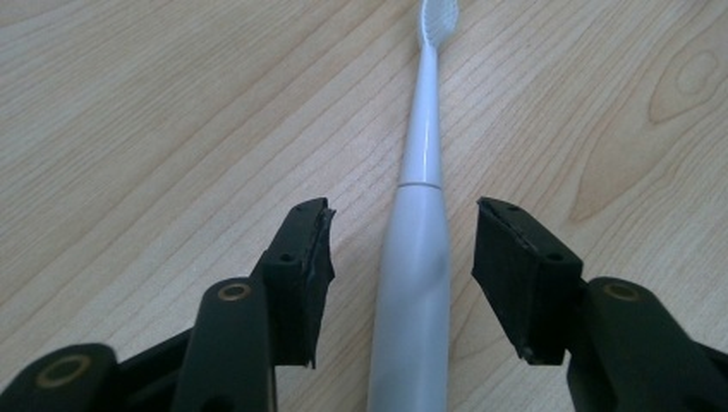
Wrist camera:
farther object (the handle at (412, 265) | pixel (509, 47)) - Pixel (509, 47)
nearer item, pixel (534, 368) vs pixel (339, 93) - Pixel (534, 368)
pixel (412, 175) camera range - 14 centimetres
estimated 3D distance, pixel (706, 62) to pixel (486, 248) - 15 centimetres
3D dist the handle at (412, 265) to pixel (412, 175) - 3 centimetres
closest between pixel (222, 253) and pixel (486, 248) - Pixel (486, 248)
